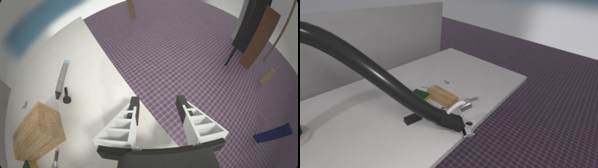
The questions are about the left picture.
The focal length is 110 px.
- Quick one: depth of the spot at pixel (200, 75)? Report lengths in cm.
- 118.0 centimeters.
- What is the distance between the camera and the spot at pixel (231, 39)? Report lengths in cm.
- 154.6 centimeters.
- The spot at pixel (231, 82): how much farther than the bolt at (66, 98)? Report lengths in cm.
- 95.5 centimeters.
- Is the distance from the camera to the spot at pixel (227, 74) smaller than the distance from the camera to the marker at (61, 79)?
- No.
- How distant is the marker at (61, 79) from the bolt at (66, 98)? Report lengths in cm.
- 5.5 centimeters.
